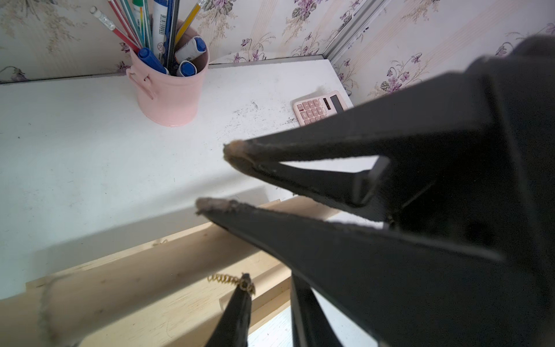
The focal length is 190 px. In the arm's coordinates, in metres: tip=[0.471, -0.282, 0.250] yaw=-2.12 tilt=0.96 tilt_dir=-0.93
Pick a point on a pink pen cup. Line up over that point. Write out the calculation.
Pink pen cup: at (168, 95)
Going straight down, the gripper lands at: (198, 266)
Gap right in the picture ≈ -0.079 m
Gap up in the picture ≈ 0.198 m
Picture right, in the arm's axes = (cos(yaw), sin(yaw)) = (cos(-2.12), sin(-2.12)) = (-0.522, -0.853)
Picture up, in the arm's axes = (-sin(yaw), cos(yaw)) = (0.853, -0.522)
Move = gap right * picture right + gap up * picture up = -0.079 * (-0.522, -0.853) + 0.198 * (0.853, -0.522) = (0.210, -0.036) m
Target = tip + move = (0.471, -0.282) + (0.210, -0.036) = (0.681, -0.318) m
Length of the move = sqrt(0.210^2 + (-0.036)^2) = 0.213 m
Already lined up (within 0.02 m)? 0.213 >= 0.02, so no
